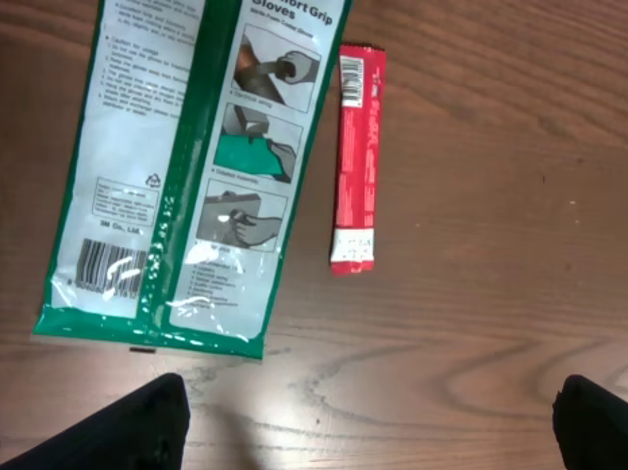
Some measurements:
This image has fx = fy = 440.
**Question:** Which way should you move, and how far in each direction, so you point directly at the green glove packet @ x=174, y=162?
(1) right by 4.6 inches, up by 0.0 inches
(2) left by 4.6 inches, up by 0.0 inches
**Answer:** 2

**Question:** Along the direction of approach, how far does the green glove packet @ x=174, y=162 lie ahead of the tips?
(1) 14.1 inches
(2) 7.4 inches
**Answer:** 2

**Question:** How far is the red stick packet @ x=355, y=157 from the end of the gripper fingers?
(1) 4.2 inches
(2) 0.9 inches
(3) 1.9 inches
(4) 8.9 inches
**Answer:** 4

